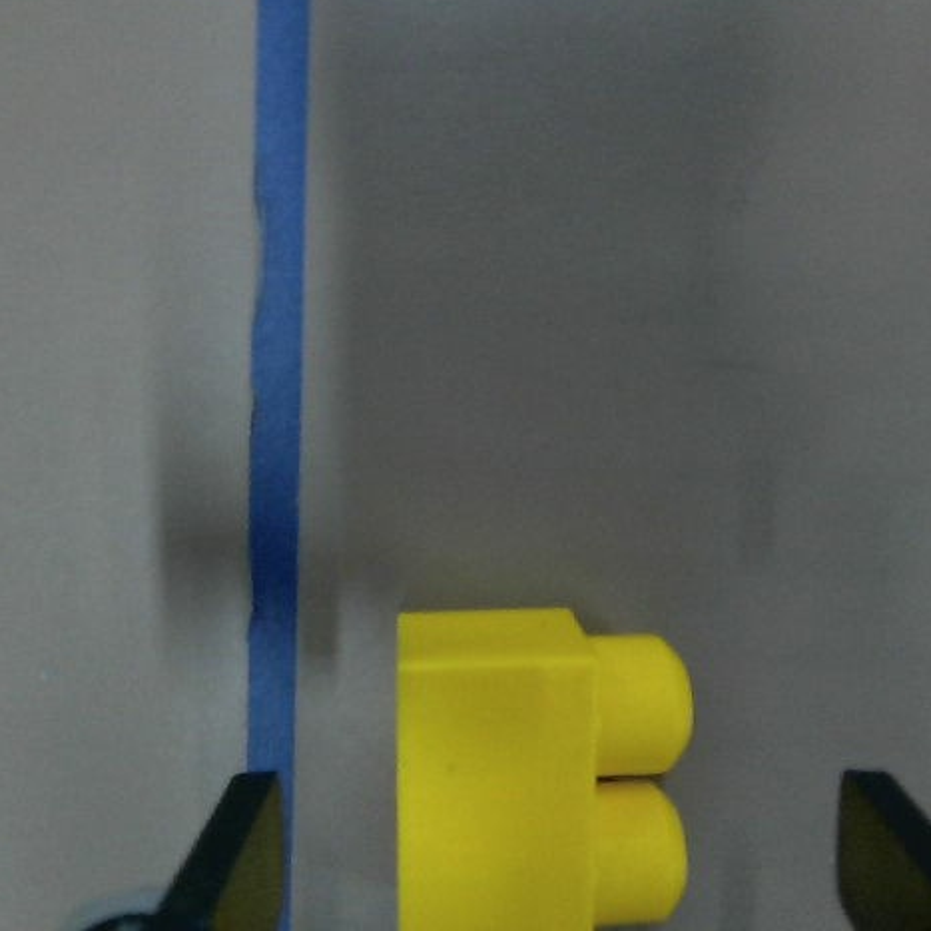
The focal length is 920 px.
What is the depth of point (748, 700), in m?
0.21
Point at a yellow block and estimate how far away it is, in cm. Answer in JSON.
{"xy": [519, 706], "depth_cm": 17.2}
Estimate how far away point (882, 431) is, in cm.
20.2
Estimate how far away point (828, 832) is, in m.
0.21
